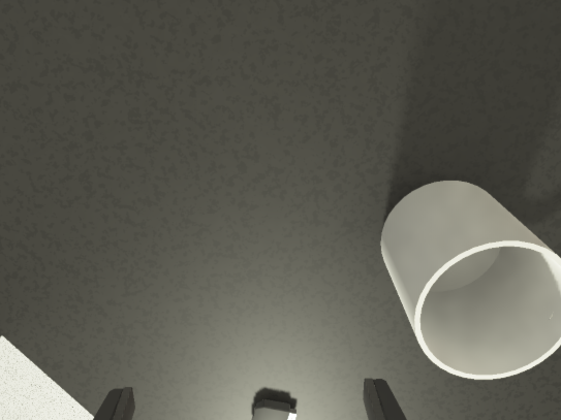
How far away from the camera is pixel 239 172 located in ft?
1.135

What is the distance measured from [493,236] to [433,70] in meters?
0.117

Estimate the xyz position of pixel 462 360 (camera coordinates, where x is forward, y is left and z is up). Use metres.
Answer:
(0.305, -0.109, -0.090)

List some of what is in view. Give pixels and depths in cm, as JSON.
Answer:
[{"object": "plug", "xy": [273, 417], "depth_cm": 41.7}, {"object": "mug", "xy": [484, 290], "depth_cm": 36.2}]

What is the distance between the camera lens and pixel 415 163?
1.132 feet

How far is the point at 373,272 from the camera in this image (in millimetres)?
377

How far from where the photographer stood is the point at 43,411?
1.516m

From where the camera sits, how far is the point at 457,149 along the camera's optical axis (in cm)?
34.1

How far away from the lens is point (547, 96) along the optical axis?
12.94 inches

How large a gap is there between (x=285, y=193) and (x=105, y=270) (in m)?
0.145

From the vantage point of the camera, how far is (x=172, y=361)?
406 mm

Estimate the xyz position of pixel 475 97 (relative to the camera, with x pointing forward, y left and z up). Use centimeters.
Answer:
(32.8, -12.6, 7.3)

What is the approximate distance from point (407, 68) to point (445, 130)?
50 mm

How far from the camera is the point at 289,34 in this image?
312mm

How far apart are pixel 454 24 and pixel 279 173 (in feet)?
0.473
